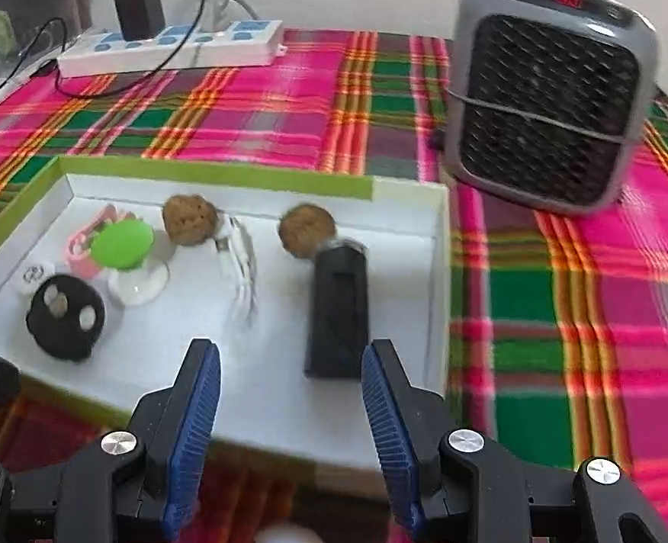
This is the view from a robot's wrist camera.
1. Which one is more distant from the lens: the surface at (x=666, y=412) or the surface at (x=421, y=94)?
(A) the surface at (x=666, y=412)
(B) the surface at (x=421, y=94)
(B)
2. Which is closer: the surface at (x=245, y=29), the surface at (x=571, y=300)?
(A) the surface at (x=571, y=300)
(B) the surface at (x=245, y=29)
(A)
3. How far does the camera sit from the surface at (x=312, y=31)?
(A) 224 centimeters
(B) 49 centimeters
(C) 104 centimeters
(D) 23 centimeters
(B)
